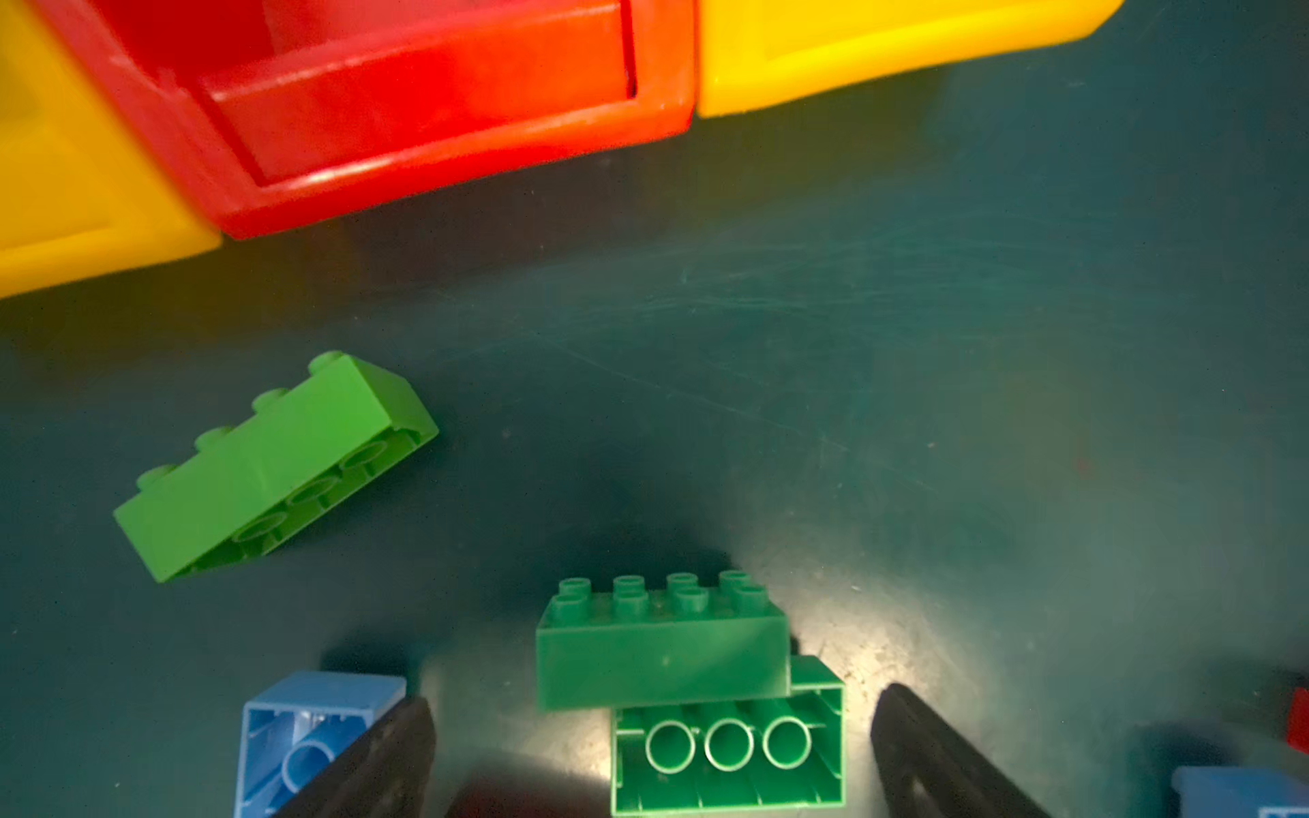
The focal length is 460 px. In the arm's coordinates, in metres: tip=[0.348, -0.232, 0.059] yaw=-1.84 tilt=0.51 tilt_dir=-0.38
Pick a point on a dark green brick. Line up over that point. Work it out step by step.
Dark green brick: at (662, 652)
Going straight down, the gripper lands at: (640, 650)
Offset right in the image ≈ 0.005 m
Offset up in the image ≈ -0.001 m
Image right, in the arm's axes = (cos(yaw), sin(yaw)) = (cos(-1.84), sin(-1.84)) = (-0.266, -0.964)
Image up, in the arm's axes = (-sin(yaw), cos(yaw)) = (0.964, -0.266)
Move = offset right · image right + offset up · image up = 0.005 · (-0.266, -0.964) + (-0.001) · (0.964, -0.266) = (-0.002, -0.005) m
New position = tip + move = (0.348, -0.232) + (-0.002, -0.005) = (0.346, -0.237) m
Length of the move = √((-0.002)² + (-0.005)²) = 0.005 m
Lined up before moving (within 0.02 m)? 0.005 < 0.02, so yes
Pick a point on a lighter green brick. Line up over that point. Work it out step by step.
Lighter green brick: at (277, 467)
Going straight down, the gripper lands at: (640, 650)
Offset right in the image ≈ -0.085 m
Offset up in the image ≈ 0.043 m
Image right, in the arm's axes = (cos(yaw), sin(yaw)) = (cos(-1.84), sin(-1.84)) = (-0.266, -0.964)
Image up, in the arm's axes = (-sin(yaw), cos(yaw)) = (0.964, -0.266)
Move = offset right · image right + offset up · image up = -0.085 · (-0.266, -0.964) + 0.043 · (0.964, -0.266) = (0.064, 0.071) m
New position = tip + move = (0.348, -0.232) + (0.064, 0.071) = (0.412, -0.161) m
Length of the move = √(0.064² + 0.071²) = 0.096 m
Lined up before moving (within 0.02 m)? 0.096 ≥ 0.02, so no
